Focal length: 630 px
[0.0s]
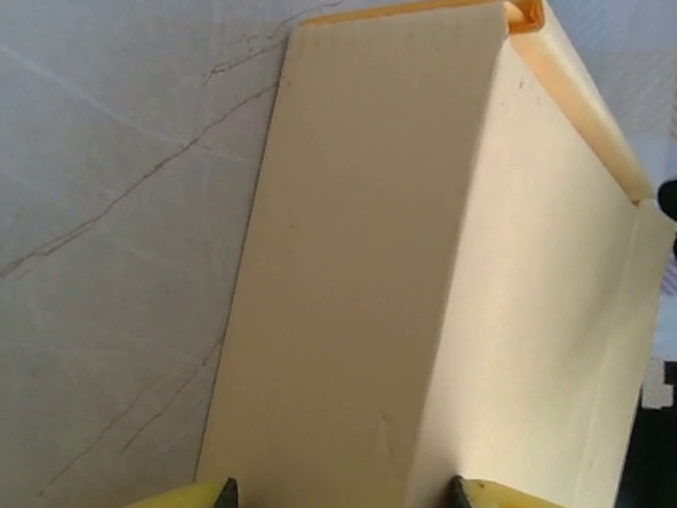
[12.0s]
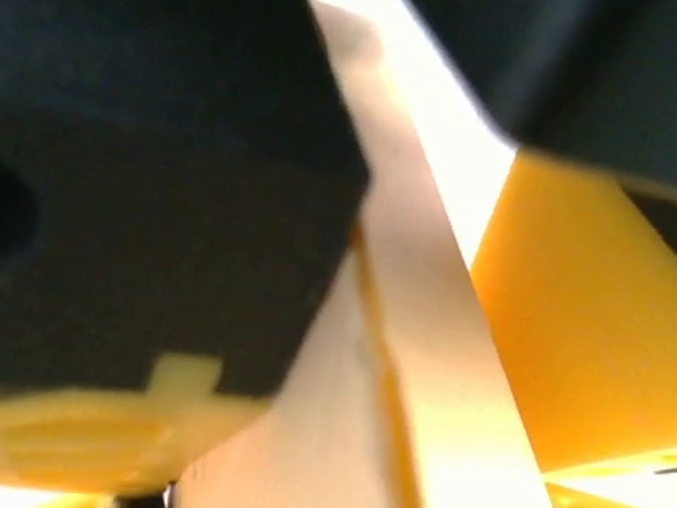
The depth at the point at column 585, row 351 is 3 in.
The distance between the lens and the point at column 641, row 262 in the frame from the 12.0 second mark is 3 in.
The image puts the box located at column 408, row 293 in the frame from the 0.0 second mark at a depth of 3 in.
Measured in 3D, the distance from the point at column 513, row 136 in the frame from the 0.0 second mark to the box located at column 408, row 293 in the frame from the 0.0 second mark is 1 in.
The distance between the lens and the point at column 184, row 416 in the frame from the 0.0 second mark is 4 in.
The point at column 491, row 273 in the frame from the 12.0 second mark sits 4 in from the camera.
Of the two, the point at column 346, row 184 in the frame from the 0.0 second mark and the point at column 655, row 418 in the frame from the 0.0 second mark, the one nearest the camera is the point at column 346, row 184 in the frame from the 0.0 second mark.
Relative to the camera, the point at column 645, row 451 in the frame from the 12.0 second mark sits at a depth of 3 in.
